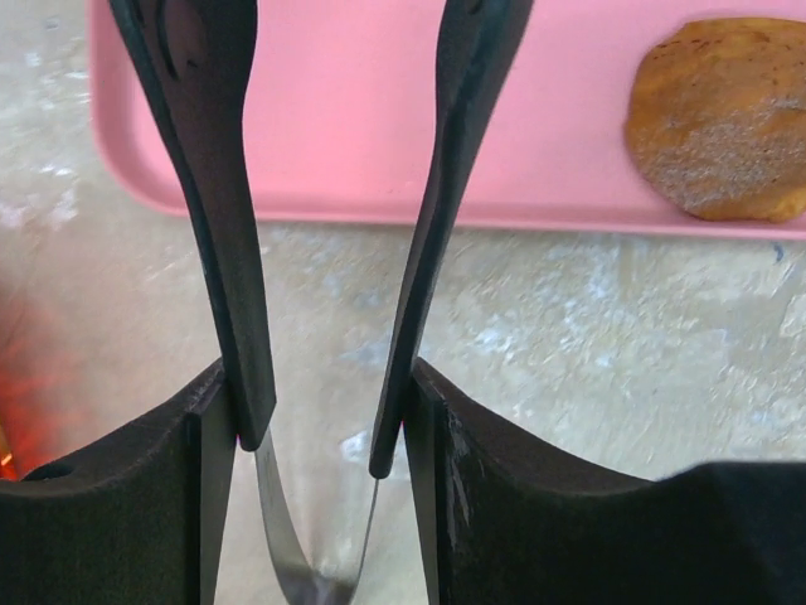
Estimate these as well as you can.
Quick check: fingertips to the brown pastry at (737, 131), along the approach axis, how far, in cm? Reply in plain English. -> 6.2 centimetres from the fingertips.
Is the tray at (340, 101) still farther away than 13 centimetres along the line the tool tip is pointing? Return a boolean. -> False
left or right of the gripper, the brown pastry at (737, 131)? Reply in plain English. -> Right!
